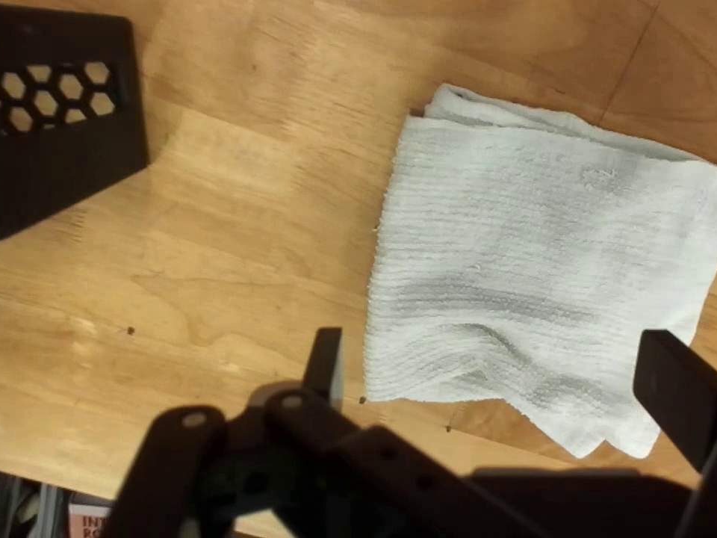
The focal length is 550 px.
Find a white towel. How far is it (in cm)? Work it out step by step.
Position in the image: (543, 232)
Endpoints: (377, 232), (698, 319)
Span in the image = sqrt((698 - 377)^2 + (319 - 232)^2) = 333 px
True span ≈ 21.3 cm
Distance = focal length * true span / span in the image = 550 * 21.3 / 333 = 35.2 cm
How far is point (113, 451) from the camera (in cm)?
40.1
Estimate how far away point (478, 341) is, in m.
0.351
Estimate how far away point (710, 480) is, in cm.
8.5
